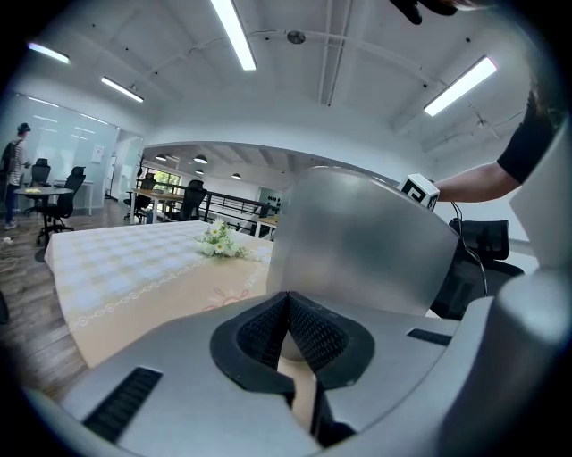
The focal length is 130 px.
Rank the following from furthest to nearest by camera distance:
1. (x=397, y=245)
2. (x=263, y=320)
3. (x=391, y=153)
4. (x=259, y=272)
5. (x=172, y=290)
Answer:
(x=391, y=153), (x=259, y=272), (x=172, y=290), (x=397, y=245), (x=263, y=320)

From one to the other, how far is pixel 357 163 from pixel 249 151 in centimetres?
328.1

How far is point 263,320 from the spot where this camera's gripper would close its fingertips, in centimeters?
4.1

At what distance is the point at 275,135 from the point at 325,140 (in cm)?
109.3

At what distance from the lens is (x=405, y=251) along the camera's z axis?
4.25 inches

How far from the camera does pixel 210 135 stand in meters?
2.778

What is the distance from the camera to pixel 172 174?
4.280 m

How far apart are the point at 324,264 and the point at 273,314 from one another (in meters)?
0.064

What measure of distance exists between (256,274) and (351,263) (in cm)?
35.6

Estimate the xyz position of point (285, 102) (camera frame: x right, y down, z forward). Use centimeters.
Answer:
(-4.5, -285.8, 243.2)

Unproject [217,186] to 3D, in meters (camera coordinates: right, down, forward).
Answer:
(-2.680, -1.576, 4.734)

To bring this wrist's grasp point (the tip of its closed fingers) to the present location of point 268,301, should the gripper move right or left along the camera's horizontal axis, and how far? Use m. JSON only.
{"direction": "left", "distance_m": 0.022}

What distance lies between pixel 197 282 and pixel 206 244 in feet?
0.597

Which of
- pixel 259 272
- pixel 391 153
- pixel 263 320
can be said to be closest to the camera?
pixel 263 320

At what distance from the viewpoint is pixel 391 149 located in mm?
2365

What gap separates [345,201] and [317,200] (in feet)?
0.091

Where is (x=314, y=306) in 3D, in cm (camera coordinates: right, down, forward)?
(1.8, 5.5, 8.4)

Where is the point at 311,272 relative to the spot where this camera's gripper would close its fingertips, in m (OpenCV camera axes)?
(0.015, -0.009, 0.017)

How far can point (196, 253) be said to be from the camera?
429mm

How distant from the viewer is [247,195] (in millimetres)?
4659

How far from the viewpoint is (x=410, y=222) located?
0.105 m

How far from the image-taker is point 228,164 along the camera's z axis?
177.34 inches

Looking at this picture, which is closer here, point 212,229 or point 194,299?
point 194,299

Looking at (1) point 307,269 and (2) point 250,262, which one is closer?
(1) point 307,269

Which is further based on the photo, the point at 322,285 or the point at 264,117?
the point at 264,117

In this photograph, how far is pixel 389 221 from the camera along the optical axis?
10.6 centimetres

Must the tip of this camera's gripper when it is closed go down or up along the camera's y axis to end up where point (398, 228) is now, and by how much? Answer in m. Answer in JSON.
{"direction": "up", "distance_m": 0.052}
